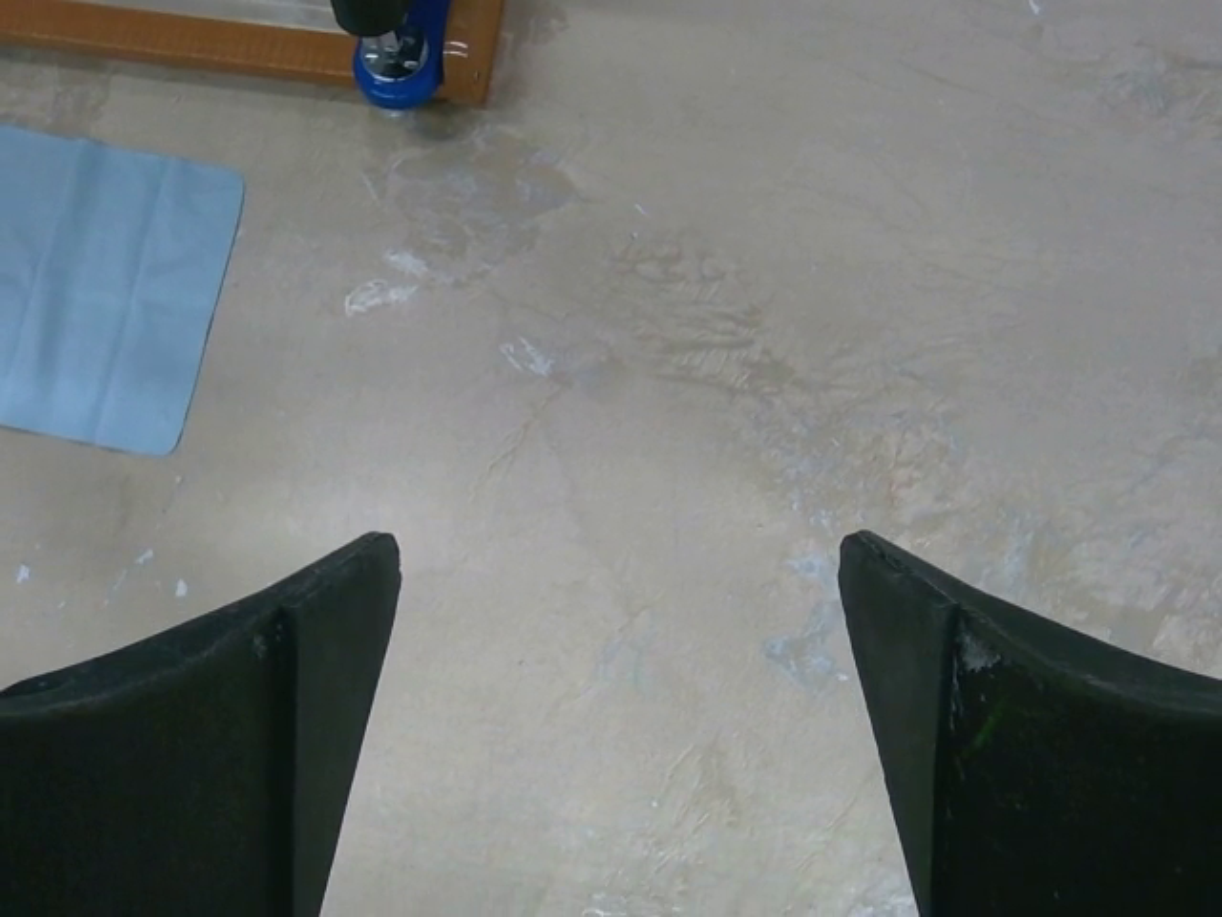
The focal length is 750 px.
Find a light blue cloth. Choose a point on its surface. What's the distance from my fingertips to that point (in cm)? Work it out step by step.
Where the fingertips would meet: pixel (617, 548), depth ≈ 15.0 cm
Light blue cloth: pixel (117, 237), depth ≈ 34.0 cm
Forward = object depth - fingertip depth = 34.0 - 15.0 = 19.0 cm
Right of the fingertips ≈ -23.1 cm
Down from the fingertips ≈ -12.2 cm
Distance = sqrt(forward^2 + right^2 + down^2) = sqrt(19.0^2 + (-23.1)^2 + (-12.2)^2) = 32.3 cm
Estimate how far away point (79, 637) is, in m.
0.323
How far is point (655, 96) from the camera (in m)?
0.344
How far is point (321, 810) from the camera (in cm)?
11.1
